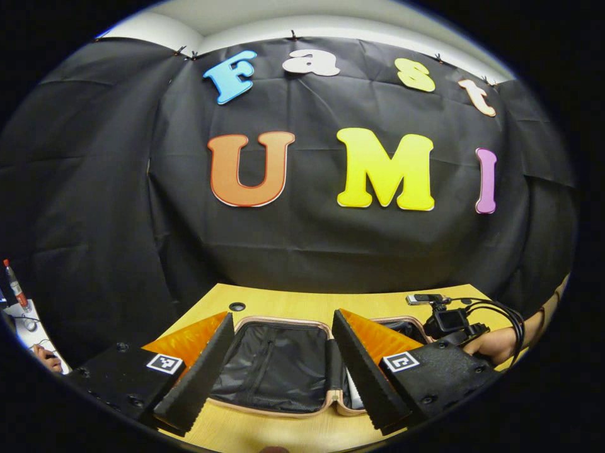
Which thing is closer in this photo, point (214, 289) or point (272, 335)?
point (272, 335)

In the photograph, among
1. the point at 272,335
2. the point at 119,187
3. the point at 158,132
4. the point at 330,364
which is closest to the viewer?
the point at 330,364

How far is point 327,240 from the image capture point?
628 mm

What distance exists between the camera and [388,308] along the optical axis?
56.4 centimetres

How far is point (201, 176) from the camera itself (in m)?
0.619

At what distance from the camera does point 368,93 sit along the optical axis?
0.520m

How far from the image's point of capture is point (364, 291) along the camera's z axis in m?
0.669

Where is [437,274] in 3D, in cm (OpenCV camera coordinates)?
(52.8, 20.8, 62.9)

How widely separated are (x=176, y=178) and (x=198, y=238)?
263 mm

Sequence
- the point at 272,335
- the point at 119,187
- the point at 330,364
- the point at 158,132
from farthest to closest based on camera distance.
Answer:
1. the point at 158,132
2. the point at 119,187
3. the point at 272,335
4. the point at 330,364

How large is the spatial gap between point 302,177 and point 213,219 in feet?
1.128

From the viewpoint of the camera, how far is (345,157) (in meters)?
0.574

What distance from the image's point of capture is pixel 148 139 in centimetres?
53.0

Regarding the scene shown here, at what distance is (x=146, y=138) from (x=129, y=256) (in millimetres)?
513

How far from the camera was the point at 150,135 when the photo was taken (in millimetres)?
536

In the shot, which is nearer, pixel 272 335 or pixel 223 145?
pixel 272 335

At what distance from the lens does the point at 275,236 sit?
642 millimetres

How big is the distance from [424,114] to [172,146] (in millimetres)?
931

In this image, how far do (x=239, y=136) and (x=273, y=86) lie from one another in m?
0.266

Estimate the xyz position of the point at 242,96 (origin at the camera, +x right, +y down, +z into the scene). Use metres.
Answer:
(-0.213, -0.558, 0.574)

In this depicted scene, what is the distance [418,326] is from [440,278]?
376 millimetres

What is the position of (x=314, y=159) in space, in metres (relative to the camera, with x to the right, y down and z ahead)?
(0.041, -0.238, 0.592)

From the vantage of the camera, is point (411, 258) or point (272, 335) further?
point (411, 258)
